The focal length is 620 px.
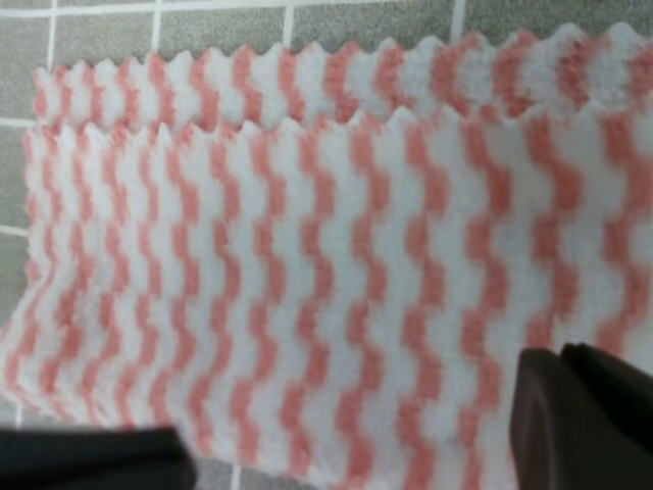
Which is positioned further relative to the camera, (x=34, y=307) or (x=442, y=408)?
(x=34, y=307)

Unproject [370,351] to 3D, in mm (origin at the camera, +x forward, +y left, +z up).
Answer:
(165, -15, -24)

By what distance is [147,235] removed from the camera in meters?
0.198

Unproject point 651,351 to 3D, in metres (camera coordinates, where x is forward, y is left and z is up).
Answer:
(0.136, -0.073, -0.019)

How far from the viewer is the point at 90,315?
211 millimetres

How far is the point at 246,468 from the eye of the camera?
0.603 ft

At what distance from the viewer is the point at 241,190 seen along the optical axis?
18.2 cm

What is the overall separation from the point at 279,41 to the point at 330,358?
90 millimetres

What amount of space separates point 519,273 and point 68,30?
0.169m

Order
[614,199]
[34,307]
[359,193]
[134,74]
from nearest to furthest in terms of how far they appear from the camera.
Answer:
[614,199]
[359,193]
[134,74]
[34,307]

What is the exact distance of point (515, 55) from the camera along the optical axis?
0.147 metres

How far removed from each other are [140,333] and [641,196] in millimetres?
147

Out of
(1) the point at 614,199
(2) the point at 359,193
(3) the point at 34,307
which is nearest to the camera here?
(1) the point at 614,199

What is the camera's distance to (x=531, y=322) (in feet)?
0.481

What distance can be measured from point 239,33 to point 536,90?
87 mm

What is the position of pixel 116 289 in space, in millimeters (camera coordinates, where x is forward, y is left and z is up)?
(206, 66, -9)

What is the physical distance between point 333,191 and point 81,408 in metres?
0.115

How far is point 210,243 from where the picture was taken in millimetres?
188

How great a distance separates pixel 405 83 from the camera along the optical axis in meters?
0.160

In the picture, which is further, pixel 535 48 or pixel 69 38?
pixel 69 38

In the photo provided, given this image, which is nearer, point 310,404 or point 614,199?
point 614,199

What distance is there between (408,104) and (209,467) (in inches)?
4.76

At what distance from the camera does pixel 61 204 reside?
0.215 meters
